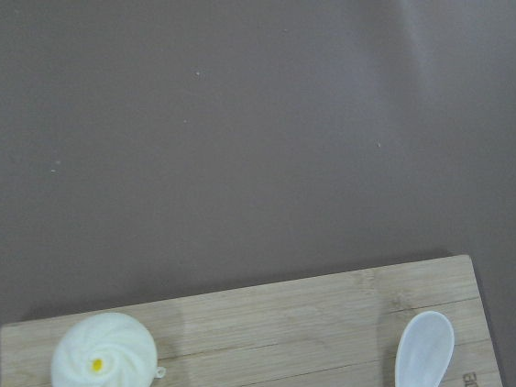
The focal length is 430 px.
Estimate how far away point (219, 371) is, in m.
0.267
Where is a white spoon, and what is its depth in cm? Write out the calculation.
Location: (427, 341)
Edges: (395, 368), (438, 383)
Apparent size = √((438 − 395)² + (383 − 368)²) = 46 px
Physical size ≈ 3.0 cm
Depth = focal length × physical size / apparent size = 430 × 3.0 / 46 = 28.0 cm
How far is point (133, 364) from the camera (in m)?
0.239
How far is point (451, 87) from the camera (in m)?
0.369
